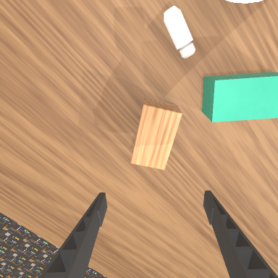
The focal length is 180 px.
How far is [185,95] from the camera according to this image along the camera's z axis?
25.4cm

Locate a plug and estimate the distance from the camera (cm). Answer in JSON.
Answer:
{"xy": [179, 31], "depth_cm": 20.5}

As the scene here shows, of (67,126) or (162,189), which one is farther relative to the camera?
(162,189)

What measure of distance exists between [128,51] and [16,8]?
138 mm

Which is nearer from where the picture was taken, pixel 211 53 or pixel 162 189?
pixel 211 53

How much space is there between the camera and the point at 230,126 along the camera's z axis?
0.881 feet

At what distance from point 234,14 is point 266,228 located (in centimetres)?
38.9

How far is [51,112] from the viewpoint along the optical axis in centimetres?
27.7

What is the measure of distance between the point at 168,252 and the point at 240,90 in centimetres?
36.0

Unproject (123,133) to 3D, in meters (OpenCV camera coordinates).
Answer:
(-0.023, -0.009, 0.283)

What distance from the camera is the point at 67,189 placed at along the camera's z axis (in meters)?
0.33

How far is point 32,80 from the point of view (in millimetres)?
259

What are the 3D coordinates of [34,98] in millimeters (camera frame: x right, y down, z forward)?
(-147, -58, 270)

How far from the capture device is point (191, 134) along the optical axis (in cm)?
27.8

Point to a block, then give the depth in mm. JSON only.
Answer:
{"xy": [155, 133], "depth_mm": 232}

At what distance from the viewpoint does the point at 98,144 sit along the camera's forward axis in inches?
11.56

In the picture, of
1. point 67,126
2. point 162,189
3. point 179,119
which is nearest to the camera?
point 179,119

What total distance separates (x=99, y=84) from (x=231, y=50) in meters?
0.18

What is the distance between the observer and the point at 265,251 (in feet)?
1.24
